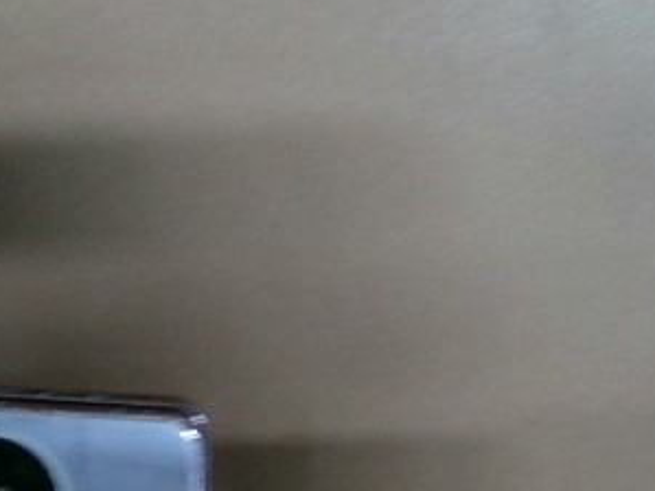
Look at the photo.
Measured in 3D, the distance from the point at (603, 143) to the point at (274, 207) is 8.0 cm.
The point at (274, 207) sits 21.2 cm from the camera.
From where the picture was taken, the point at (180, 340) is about 22.0 cm away.
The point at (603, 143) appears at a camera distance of 20.4 cm.
